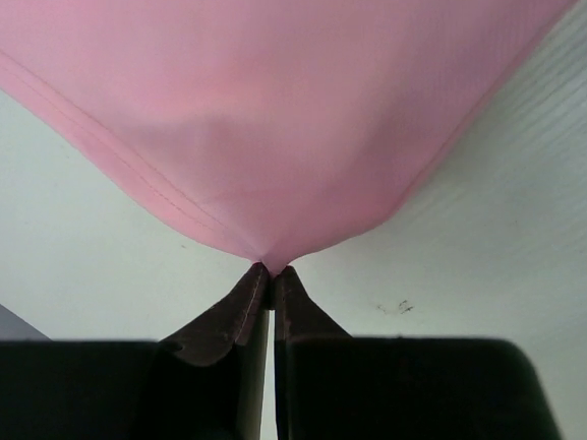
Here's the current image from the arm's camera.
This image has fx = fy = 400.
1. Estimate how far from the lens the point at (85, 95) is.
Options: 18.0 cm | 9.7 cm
18.0 cm
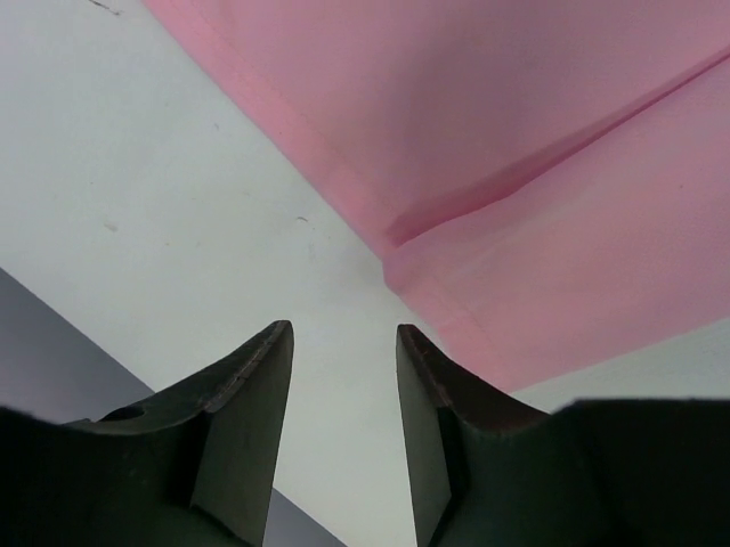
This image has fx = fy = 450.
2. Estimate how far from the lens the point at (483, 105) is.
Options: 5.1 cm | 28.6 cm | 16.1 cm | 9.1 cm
16.1 cm
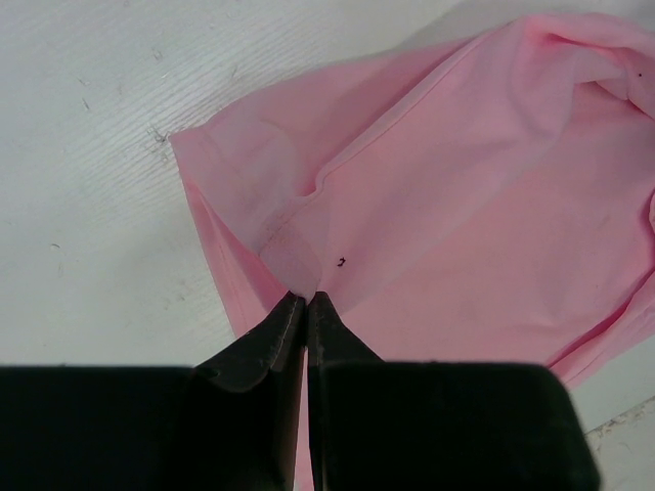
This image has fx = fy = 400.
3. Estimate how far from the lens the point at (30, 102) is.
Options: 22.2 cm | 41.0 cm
22.2 cm
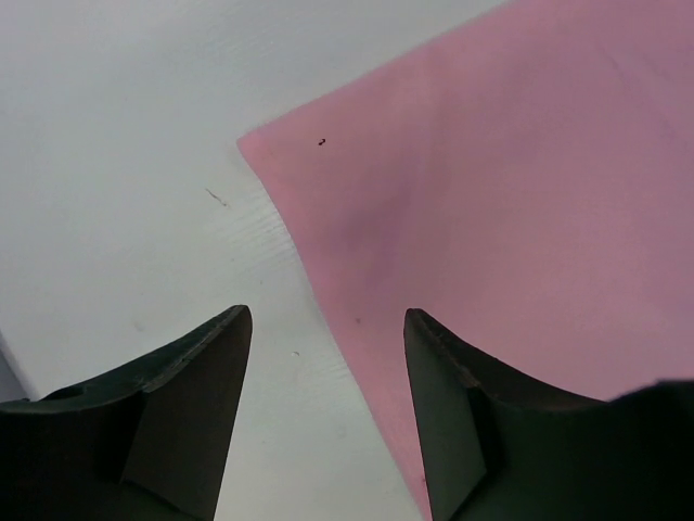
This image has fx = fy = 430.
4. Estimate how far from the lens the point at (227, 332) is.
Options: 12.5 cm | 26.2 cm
12.5 cm
